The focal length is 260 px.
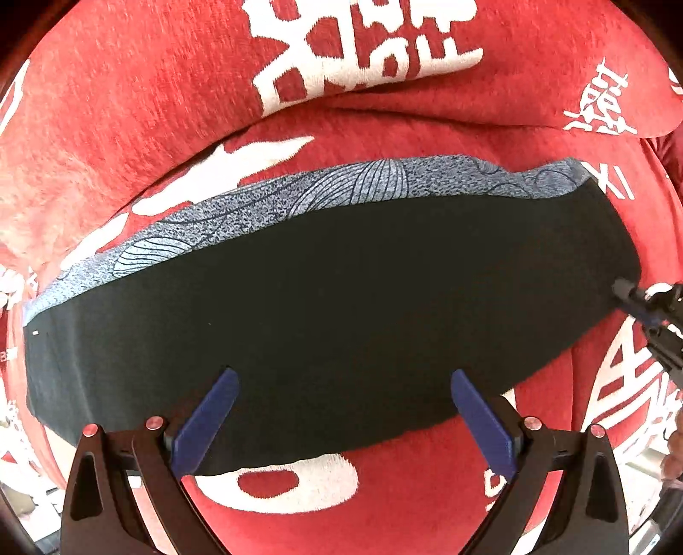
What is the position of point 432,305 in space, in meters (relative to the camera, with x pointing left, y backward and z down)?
(-0.056, -0.155, 0.009)

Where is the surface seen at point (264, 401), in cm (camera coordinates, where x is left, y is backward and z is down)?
(4.5, -14.0, 6.5)

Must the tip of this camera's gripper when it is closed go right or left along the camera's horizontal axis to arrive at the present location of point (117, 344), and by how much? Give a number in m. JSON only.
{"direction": "left", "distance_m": 0.177}

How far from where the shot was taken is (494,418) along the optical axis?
0.070m

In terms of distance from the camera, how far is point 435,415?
13.9cm

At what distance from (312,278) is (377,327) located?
1.91 inches

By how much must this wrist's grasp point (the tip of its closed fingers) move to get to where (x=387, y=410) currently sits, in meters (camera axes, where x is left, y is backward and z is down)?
(-0.027, -0.009, 0.035)

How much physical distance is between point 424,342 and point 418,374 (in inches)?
0.76

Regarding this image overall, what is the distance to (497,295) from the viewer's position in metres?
0.157

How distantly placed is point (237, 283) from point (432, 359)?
0.129 metres

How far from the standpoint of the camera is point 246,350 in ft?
0.484

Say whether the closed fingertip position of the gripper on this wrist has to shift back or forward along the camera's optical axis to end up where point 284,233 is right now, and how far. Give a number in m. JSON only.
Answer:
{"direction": "forward", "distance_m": 0.033}

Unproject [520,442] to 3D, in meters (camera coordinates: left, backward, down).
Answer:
(-0.054, -0.056, 0.046)

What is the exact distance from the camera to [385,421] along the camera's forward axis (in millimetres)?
138

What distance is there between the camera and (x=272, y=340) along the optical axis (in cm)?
14.9

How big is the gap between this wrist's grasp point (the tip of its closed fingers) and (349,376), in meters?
0.020

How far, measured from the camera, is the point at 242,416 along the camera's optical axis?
0.137 m

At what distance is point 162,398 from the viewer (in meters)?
0.139

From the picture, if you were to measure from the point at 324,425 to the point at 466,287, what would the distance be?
0.402 ft

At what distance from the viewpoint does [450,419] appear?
13.9 centimetres

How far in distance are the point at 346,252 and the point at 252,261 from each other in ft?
0.198

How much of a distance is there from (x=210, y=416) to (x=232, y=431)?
0.067 m
